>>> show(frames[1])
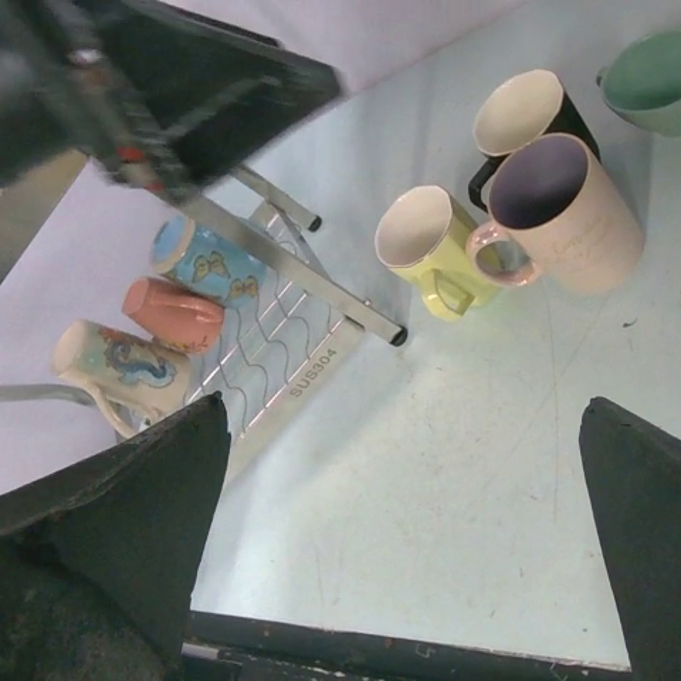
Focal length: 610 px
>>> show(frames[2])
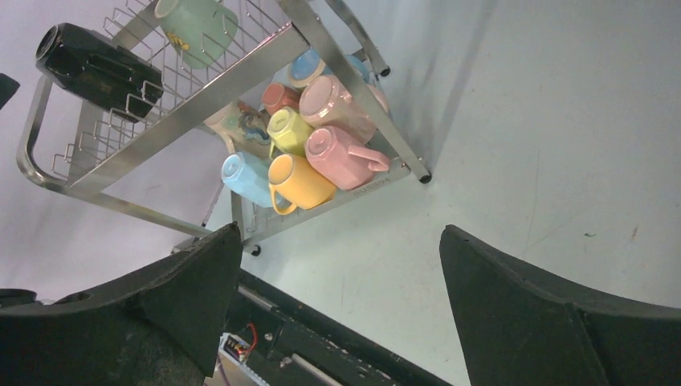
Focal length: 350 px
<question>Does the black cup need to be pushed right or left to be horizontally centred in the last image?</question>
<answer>right</answer>
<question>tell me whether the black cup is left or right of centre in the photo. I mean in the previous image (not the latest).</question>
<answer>right</answer>
